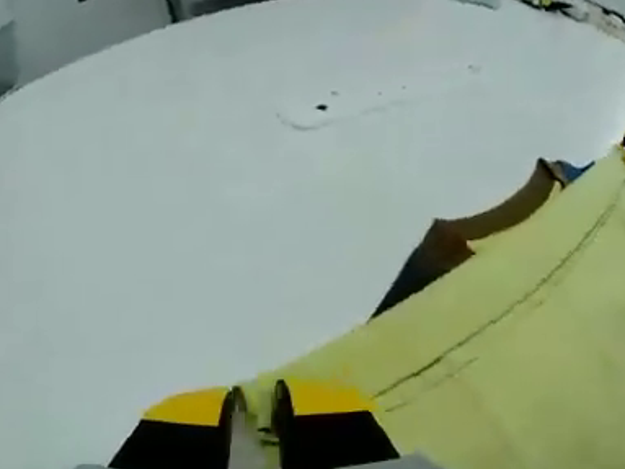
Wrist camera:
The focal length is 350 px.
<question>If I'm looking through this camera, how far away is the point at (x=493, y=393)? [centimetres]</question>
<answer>11.1 cm.</answer>
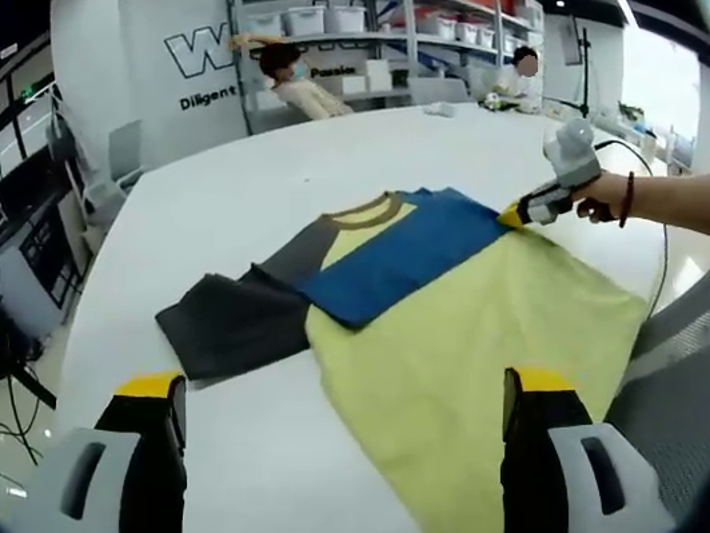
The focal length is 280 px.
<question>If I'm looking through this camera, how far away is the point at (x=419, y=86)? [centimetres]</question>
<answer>123.6 cm.</answer>
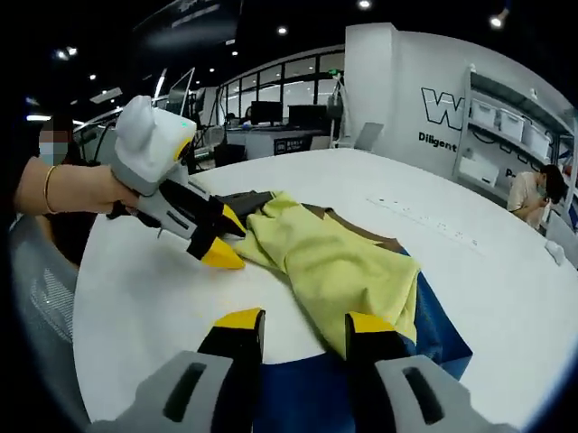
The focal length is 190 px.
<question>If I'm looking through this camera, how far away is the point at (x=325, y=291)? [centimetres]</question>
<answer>15.0 cm.</answer>
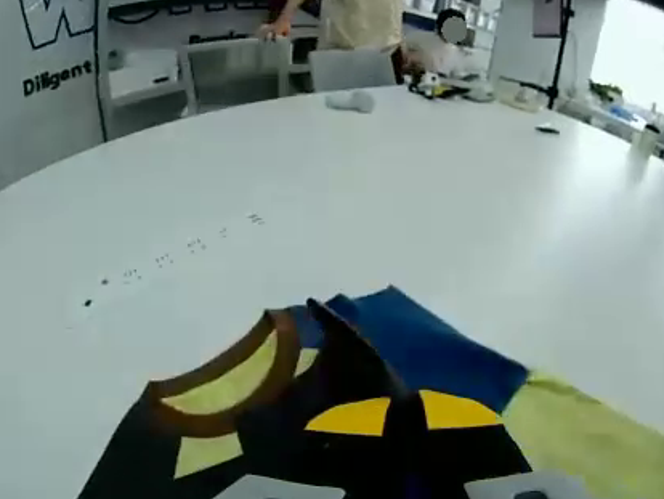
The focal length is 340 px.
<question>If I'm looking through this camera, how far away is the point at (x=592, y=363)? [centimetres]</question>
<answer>23.1 cm.</answer>
